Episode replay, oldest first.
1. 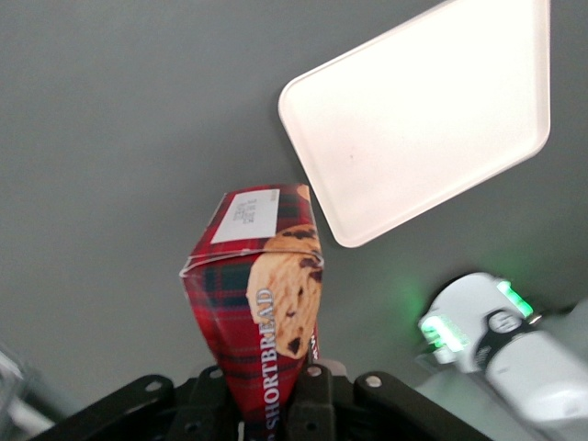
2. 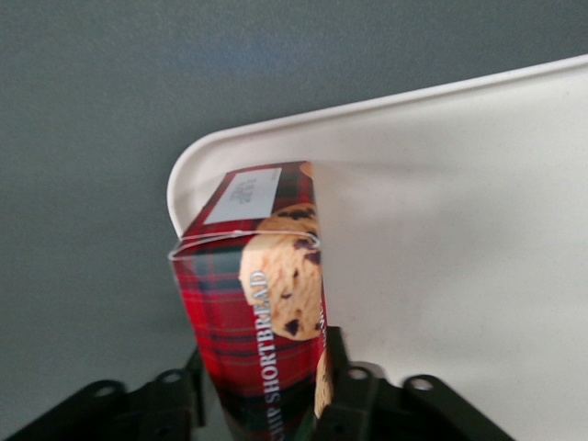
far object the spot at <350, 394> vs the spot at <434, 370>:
the spot at <434, 370>
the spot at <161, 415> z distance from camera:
8.9 cm
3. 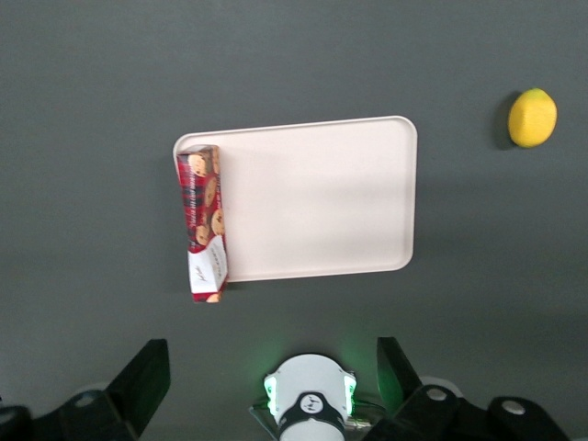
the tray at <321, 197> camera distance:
59.3 cm
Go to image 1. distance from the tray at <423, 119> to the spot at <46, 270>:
52.7 cm
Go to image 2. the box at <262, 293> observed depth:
9.7 cm
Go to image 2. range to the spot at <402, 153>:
16.5 cm
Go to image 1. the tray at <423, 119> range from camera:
48.9 cm
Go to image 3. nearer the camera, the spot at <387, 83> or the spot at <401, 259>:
the spot at <387, 83>
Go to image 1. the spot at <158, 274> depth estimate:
48.0 cm
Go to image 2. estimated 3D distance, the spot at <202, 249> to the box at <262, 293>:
2.0 cm
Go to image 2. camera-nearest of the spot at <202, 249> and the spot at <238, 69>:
the spot at <202, 249>
